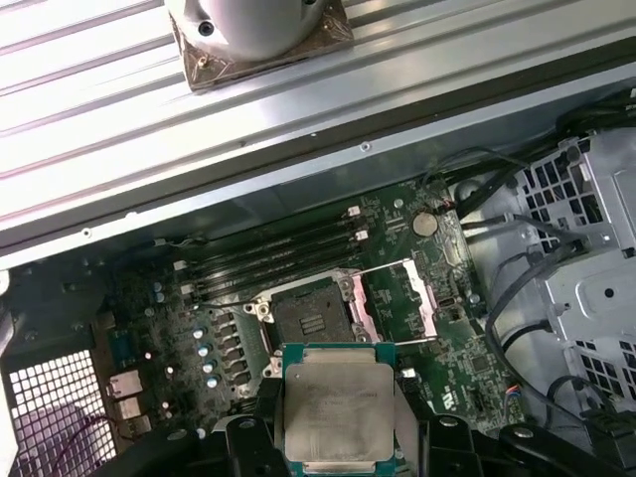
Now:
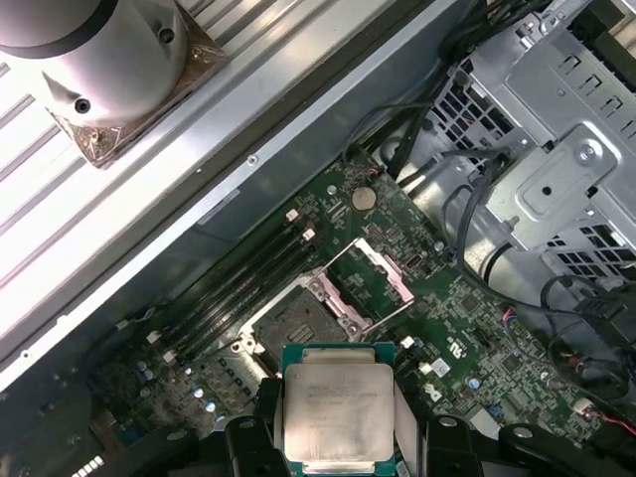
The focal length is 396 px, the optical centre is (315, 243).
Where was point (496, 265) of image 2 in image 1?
[518, 340]
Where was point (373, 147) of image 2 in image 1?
[452, 181]
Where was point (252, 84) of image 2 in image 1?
[365, 75]
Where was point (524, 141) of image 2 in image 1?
[606, 237]
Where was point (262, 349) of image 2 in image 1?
[272, 320]
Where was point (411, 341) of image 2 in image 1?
[413, 374]
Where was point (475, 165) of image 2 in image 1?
[540, 239]
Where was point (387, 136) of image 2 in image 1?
[469, 177]
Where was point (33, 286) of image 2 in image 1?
[88, 172]
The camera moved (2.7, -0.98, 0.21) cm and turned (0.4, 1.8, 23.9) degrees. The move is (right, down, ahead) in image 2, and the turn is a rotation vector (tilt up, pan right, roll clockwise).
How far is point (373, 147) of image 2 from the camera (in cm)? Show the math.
Match in image 1: (452, 181)
Lens distortion: small
Corrected for the turn = (452, 181) rotated by (-0.4, -1.8, -23.9) degrees = (403, 137)
Parallax in x = 403 − 373 = 30 px
Pixels from centre = 403 − 315 = 88 px
Depth = (focal length × move right − pixels from centre × move ahead) ÷ parallax = (396 × 2.7 − 88 × 0.21) ÷ 30 = (1069.2 − 18.48) ÷ 30 = 1050.72 ÷ 30 = 35.0 cm
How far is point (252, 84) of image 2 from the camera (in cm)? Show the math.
Match in image 1: (365, 75)
Lens distortion: small
Corrected for the turn = (365, 75) rotated by (-0.4, -1.8, -23.9) degrees = (281, 75)
Parallax in x = 281 − 252 = 29 px
Pixels from centre = 281 − 315 = -34 px
Depth = (focal length × move right − pixels from centre × move ahead) ÷ parallax = (396 × 2.7 − (-34) × 0.21) ÷ 29 = (1069.2 − (-7.14)) ÷ 29 = 1076.34 ÷ 29 = 37.1 cm
